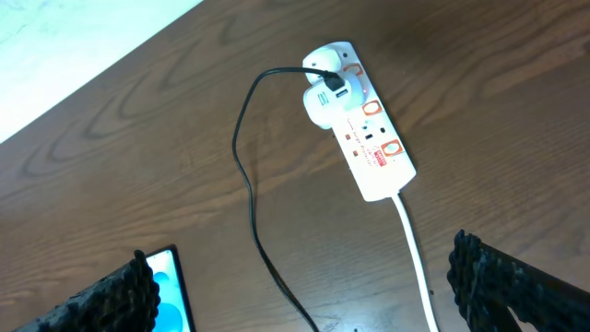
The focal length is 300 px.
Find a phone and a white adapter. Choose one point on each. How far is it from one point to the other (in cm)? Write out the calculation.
Phone: at (175, 317), depth ≈ 43.7 cm
White adapter: at (345, 109), depth ≈ 33.4 cm
Offset across the image ≈ 36.8 cm
Depth offset = 43.7 − 33.4 = 10.3 cm
Straight-line distance = √(offset across the image² + depth offset²) = √(36.8² + 10.3²) = 38.2 cm
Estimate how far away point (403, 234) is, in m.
0.35
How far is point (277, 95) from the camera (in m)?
0.43
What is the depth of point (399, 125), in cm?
36.3
